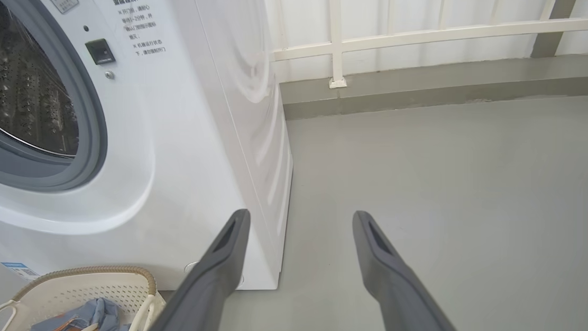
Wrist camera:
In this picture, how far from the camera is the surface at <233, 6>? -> The depth is 32.8 centimeters.
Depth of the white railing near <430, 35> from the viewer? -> About 90.2 centimeters from the camera.
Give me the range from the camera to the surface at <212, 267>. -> I'd say 7.5 centimeters.
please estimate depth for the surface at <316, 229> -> Around 59.6 centimeters.
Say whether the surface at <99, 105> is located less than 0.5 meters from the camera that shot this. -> Yes.
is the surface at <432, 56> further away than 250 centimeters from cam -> No.
